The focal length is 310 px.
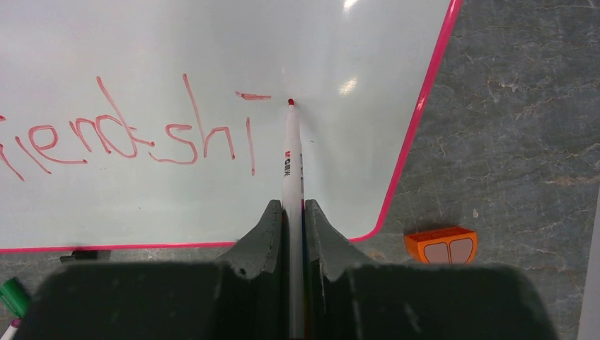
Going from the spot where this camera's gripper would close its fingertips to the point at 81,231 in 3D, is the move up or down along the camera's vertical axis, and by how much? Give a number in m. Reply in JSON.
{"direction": "down", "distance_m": 0.035}

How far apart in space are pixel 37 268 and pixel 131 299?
368 millimetres

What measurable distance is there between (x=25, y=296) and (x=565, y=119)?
0.604m

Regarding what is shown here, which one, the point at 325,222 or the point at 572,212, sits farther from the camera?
the point at 572,212

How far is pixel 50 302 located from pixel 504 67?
425 mm

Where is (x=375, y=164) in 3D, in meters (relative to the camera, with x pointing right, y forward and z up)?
(0.049, 0.196, 0.004)

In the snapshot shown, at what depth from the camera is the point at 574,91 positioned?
0.351 metres

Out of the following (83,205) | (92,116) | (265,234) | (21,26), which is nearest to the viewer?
(265,234)

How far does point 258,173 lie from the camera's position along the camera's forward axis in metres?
0.206

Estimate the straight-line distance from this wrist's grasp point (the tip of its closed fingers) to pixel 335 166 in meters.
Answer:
0.060

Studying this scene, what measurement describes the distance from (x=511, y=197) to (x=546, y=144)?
0.074 meters

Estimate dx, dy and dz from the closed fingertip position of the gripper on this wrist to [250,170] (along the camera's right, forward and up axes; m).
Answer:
(-0.031, 0.055, 0.018)

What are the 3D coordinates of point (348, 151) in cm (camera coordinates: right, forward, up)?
(3.1, 19.0, 1.2)

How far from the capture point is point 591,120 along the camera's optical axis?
353 millimetres

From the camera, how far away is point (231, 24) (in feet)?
0.455

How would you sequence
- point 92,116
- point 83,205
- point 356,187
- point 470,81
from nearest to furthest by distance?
1. point 92,116
2. point 356,187
3. point 83,205
4. point 470,81

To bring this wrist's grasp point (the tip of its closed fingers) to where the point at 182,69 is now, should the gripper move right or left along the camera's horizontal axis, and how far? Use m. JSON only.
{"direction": "left", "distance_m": 0.057}

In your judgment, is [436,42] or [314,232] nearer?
[314,232]

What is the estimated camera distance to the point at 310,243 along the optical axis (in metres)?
0.090

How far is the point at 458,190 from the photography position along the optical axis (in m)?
0.338

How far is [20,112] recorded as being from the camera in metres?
0.174

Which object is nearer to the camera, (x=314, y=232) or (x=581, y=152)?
(x=314, y=232)

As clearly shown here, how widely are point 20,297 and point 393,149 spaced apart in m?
0.366

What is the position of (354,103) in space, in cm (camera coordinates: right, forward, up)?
(3.1, 16.6, 3.7)

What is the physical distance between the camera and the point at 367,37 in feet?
0.466

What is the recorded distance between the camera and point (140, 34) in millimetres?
142

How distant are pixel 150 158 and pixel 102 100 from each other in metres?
0.045
